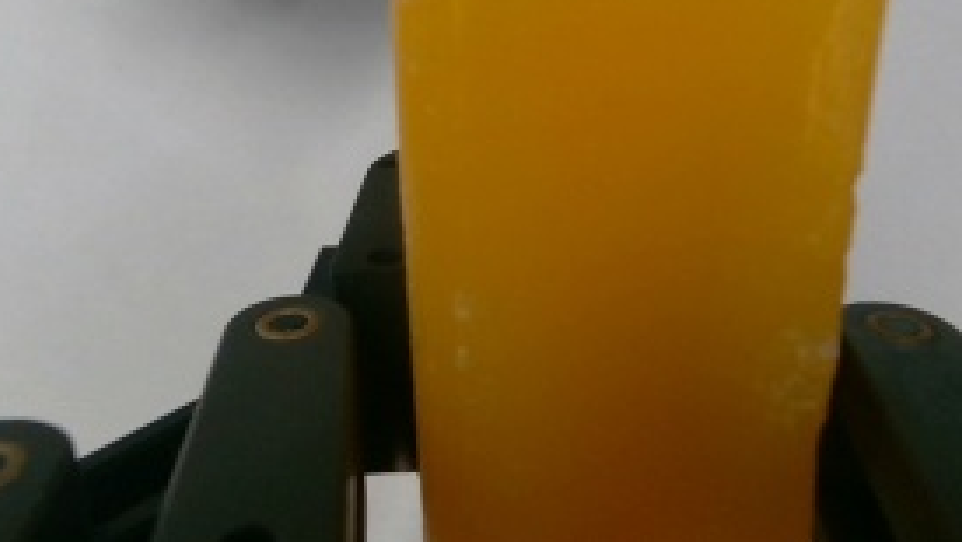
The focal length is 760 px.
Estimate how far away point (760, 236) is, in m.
0.07
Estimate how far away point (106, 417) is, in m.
0.21
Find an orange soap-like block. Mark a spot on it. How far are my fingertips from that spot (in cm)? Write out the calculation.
Where the fingertips would meet: at (534, 194), depth ≈ 10.8 cm
Orange soap-like block: at (638, 47), depth ≈ 6.2 cm
Ahead = object depth − fingertip depth = 6.2 − 10.8 = -4.6 cm
Right of the fingertips ≈ 0.7 cm
Down from the fingertips ≈ -1.0 cm
Distance = √(ahead² + right² + down²) = √((-4.6)² + 0.7² + (-1.0)²) = 4.8 cm
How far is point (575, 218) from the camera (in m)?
0.07
